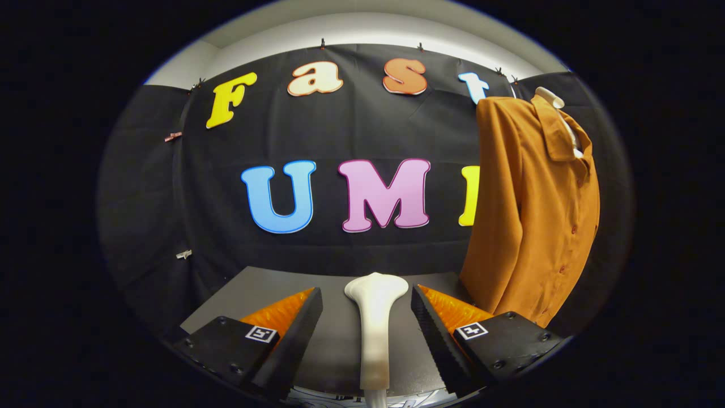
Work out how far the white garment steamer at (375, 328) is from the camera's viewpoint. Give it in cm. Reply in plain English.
Around 21.2 cm.

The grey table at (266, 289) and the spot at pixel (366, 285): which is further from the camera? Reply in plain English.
The grey table at (266, 289) lies farther out.

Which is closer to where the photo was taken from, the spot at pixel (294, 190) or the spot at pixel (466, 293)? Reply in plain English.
Going with the spot at pixel (466, 293).

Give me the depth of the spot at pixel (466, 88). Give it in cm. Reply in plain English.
Roughly 62.7 cm.

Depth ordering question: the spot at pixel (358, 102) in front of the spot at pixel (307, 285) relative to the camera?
no

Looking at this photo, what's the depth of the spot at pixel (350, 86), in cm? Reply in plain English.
It's about 60.6 cm away.

